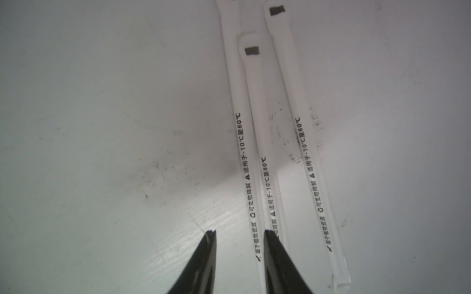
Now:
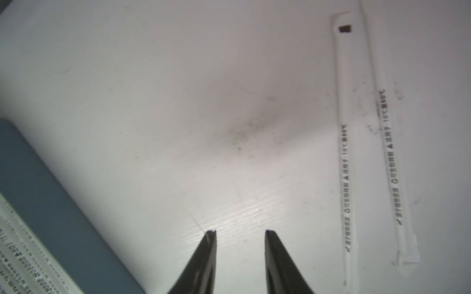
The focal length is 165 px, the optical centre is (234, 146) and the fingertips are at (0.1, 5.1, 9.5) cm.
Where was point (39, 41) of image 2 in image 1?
out of view
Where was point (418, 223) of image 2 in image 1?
[346, 246]
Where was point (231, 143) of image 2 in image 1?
[136, 191]
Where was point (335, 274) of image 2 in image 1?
out of view
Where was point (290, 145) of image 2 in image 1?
[208, 186]
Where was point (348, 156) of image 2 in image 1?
[271, 191]
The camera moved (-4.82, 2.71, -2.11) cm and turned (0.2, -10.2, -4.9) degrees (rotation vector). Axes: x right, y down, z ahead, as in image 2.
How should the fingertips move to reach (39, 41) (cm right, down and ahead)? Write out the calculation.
Match in image 1: out of view, so can't triangulate
Depth: about 14.9 cm
Right of the camera: about -17.7 cm
Down from the camera: about -8.8 cm
Offset = (right, down, depth) - fingertips = (-17.7, -8.8, 14.9) - (0.1, 5.1, 9.5) = (-17.8, -13.9, 5.4) cm
Between the fingers? no
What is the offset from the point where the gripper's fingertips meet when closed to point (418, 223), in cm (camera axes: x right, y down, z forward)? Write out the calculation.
Match in image 1: (346, 246)
Lens distortion: small
Corrected for the turn = (346, 246) rotated by (-0.2, 10.2, 4.9) degrees = (385, 274)
Shift in y = 274 - 223 = 51 px
Pixels from centre = 274 - 146 = 128 px
Depth = (focal length * move down - pixels from centre * move ahead) / shift = (165 * 2.71 - 128 * (-2.11)) / 51 = (447.15 - (-270.08)) / 51 = 717.23 / 51 = 14.1 cm
Right of the camera: about 15.7 cm
Down from the camera: about 6.1 cm
Offset = (right, down, depth) - fingertips = (15.7, 6.1, 14.1) - (0.1, 5.1, 9.5) = (15.6, 1.0, 4.6) cm
Between the fingers? no
